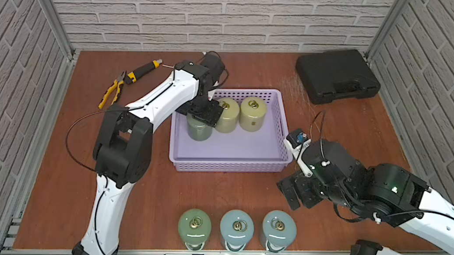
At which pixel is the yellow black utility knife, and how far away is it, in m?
(131, 77), 1.129 m
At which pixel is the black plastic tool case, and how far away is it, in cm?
(339, 75), 108.8 cm
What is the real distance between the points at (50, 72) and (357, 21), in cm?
112.9
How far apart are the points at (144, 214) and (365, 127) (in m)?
0.74
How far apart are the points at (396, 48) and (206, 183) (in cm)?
81.5
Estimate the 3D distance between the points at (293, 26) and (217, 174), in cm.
61.9
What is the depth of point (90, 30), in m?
1.19
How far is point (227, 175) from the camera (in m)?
0.92
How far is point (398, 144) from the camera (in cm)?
99.2
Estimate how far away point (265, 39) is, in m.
1.23
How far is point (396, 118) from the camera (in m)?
1.11
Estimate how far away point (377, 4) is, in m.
1.09
